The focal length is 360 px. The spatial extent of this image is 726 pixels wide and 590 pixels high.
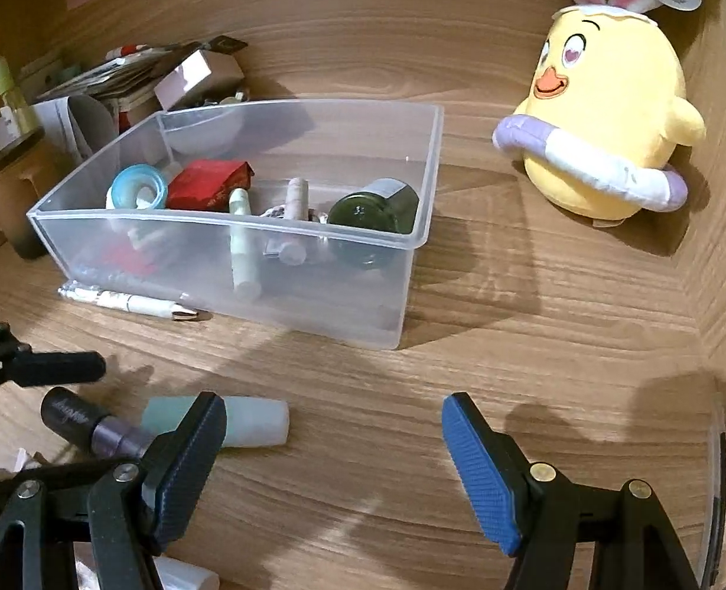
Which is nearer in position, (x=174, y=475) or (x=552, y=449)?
(x=174, y=475)

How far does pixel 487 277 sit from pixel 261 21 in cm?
34.5

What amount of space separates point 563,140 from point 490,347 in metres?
0.135

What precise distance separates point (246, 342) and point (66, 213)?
0.452 feet

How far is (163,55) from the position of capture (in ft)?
0.940

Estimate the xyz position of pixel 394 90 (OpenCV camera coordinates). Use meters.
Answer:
(0.036, -0.213, 0.339)

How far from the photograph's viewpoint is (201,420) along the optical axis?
9.1 cm

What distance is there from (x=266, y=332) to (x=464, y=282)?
118 millimetres

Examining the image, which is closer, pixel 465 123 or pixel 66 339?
pixel 66 339

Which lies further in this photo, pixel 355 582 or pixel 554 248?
pixel 554 248

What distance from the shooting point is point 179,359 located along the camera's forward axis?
0.591ft

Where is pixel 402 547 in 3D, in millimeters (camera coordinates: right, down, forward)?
(18, 97, 117)

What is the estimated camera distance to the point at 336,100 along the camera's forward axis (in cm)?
24.0

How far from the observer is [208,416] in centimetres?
9.5

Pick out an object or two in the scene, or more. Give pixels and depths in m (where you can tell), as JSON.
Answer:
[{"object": "small white cylinder", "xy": [187, 586], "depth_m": 0.086}, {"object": "pale green stick", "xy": [240, 245], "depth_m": 0.149}, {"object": "white pen", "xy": [134, 302], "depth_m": 0.198}, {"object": "dark green jar", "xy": [375, 209], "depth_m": 0.179}, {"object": "clear bin", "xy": [232, 302]}, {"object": "red box", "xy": [208, 184], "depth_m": 0.255}]

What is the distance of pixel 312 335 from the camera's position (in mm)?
190

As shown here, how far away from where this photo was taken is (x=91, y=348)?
18.5 cm

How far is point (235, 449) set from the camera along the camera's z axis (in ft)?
0.481
